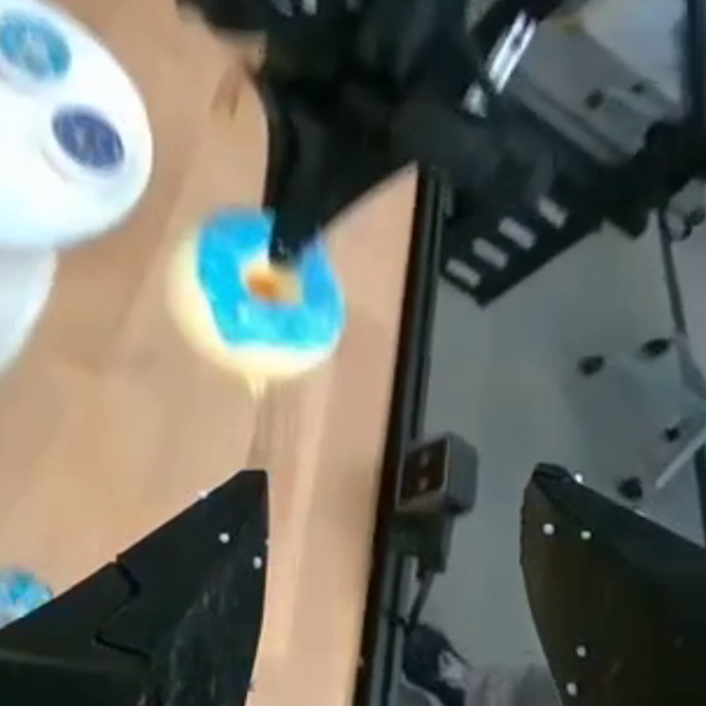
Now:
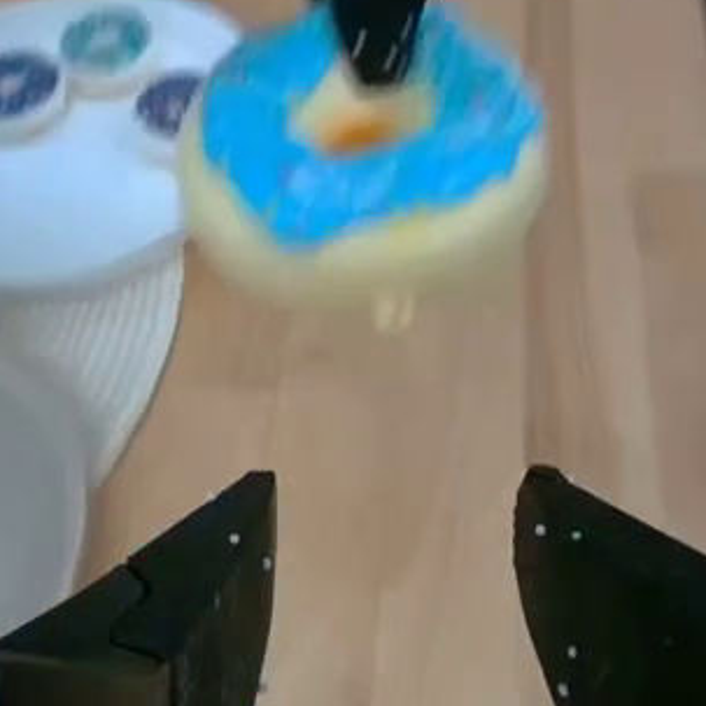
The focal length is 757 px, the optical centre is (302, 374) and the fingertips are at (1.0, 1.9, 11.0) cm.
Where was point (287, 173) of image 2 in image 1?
[235, 301]
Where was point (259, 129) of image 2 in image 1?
[227, 269]
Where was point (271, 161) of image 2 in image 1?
[229, 290]
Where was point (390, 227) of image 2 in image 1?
[274, 350]
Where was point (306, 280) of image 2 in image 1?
[228, 361]
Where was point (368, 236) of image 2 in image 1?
[263, 351]
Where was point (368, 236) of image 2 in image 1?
[263, 351]
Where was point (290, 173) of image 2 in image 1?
[236, 301]
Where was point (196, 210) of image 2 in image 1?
[182, 298]
